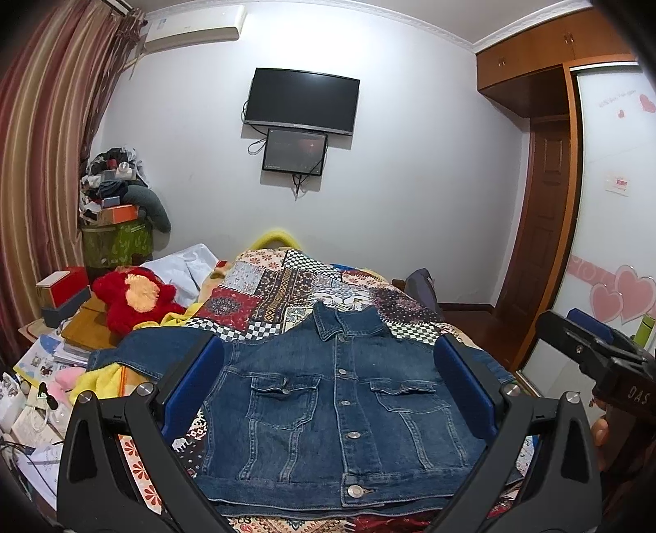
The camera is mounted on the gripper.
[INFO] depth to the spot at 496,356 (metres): 1.46
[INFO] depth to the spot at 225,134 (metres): 1.49
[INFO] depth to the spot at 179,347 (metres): 0.45
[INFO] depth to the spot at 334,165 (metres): 1.65
